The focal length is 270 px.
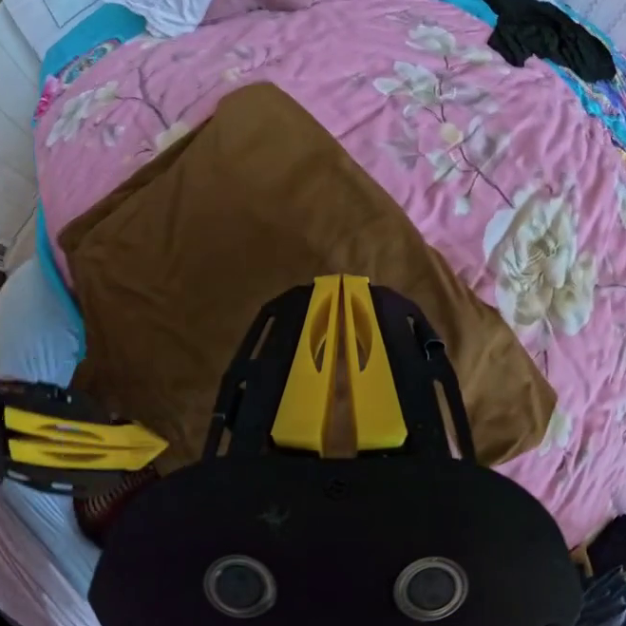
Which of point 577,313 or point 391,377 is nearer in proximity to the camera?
point 391,377

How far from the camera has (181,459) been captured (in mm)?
203

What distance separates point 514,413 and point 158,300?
0.307 metres

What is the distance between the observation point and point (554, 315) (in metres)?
0.193

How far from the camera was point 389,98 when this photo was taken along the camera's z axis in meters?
0.221

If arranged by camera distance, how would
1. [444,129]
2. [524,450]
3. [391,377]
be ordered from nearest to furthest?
[391,377] → [524,450] → [444,129]

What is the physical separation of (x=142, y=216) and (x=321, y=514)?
254 millimetres

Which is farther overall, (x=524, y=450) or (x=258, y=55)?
(x=258, y=55)

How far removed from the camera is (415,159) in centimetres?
21.8

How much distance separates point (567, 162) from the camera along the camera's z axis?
19.5 cm

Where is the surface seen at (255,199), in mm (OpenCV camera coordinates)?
(-48, -90, 200)

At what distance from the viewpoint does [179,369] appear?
201 millimetres

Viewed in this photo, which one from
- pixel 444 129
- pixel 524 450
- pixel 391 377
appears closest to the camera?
pixel 391 377

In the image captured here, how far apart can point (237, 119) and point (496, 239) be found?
27.2 cm

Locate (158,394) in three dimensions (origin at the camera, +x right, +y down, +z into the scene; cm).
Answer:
(-13.1, 7.1, 20.3)

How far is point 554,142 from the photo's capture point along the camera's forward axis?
0.197m

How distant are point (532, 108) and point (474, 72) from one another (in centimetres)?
9.3

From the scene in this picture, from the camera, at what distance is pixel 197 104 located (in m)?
0.221

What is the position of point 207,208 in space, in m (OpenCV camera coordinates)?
(-0.089, -0.083, 0.200)

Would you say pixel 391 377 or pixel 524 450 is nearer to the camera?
pixel 391 377

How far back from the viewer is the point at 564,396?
18.1 centimetres

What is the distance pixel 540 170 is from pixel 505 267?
13.8 centimetres

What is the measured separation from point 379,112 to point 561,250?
0.814ft
